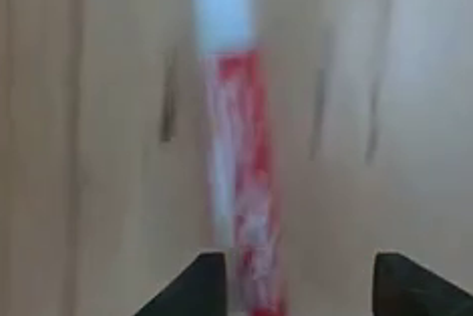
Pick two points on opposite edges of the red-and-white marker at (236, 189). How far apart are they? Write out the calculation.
Real size ≈ 1.1 cm
Edge pixels: (211, 192), (273, 185)
Apparent size = √((273 - 211)² + (192 - 185)²) = 62 px
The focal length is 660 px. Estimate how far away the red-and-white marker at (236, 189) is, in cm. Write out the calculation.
Distance = focal length · real size / apparent size = 660 · 1.1 / 62 = 11.7 cm
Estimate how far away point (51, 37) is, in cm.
11.4
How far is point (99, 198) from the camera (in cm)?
11.8
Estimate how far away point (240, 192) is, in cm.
11.2
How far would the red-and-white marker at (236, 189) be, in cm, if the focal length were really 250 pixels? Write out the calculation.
Distance = focal length · real size / apparent size = 250 · 1.1 / 62 = 4.4 cm
